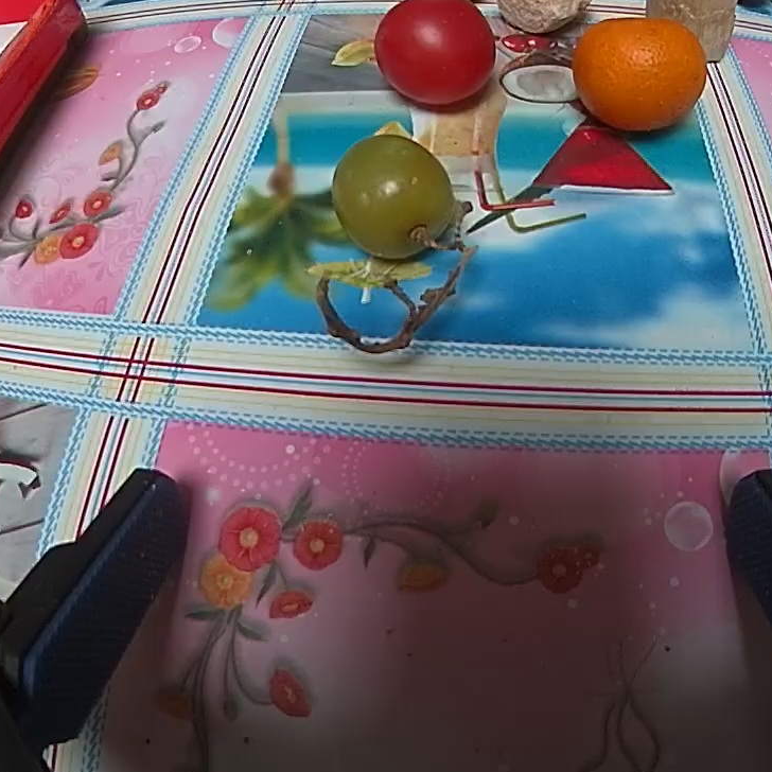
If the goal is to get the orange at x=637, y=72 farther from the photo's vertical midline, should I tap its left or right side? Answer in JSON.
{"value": "left"}
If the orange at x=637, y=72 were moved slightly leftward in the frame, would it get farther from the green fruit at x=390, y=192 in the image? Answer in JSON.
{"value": "no"}
